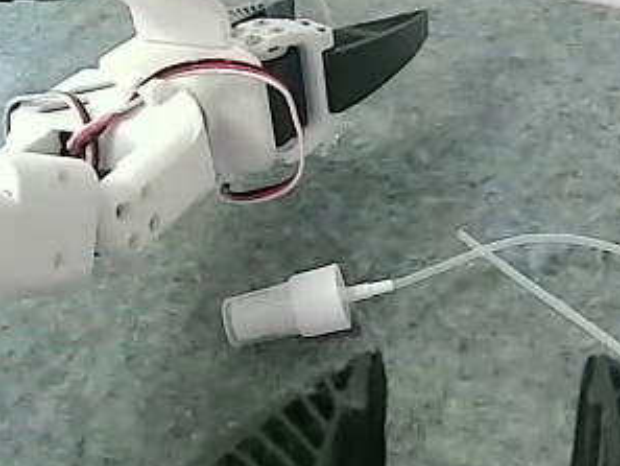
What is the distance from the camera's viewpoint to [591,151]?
0.347 m

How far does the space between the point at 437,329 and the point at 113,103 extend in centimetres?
12.5

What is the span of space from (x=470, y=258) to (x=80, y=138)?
0.131 m

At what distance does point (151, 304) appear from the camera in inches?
13.58

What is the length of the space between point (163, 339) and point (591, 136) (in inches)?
6.89

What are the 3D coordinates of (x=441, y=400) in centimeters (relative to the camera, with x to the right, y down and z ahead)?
(4.0, 5.0, 28.4)

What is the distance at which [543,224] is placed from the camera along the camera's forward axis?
326mm

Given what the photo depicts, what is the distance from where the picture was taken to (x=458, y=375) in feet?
0.950

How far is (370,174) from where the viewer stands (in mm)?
366

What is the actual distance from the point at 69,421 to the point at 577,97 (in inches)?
8.82

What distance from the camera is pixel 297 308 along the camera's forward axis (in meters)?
0.316

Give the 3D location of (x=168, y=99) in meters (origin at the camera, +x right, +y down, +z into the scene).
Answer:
(-0.045, -0.043, 0.306)

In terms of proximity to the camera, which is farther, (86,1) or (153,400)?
(86,1)

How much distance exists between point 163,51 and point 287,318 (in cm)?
9.8

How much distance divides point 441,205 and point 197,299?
0.093 m

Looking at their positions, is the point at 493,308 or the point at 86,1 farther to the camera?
the point at 86,1

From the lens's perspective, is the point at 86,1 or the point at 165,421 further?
the point at 86,1

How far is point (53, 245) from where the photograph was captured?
0.868 ft

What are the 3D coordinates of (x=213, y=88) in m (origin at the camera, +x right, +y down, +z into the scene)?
(-0.031, -0.047, 0.314)

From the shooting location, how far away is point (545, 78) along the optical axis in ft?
1.272

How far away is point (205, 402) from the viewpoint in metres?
0.309
